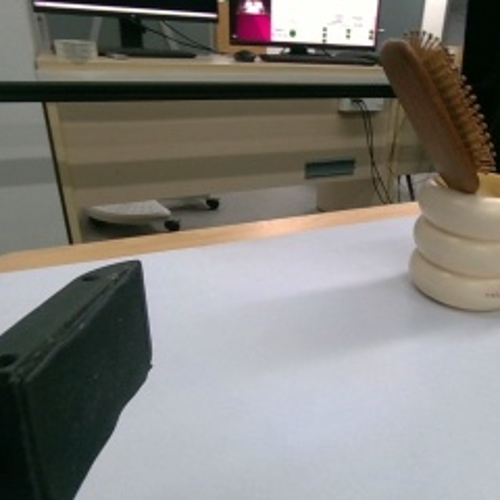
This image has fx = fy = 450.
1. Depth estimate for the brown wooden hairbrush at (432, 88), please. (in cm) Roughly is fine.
30 cm
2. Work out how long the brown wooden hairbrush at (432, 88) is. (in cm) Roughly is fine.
11 cm
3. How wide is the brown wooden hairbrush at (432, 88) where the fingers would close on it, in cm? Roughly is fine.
5 cm
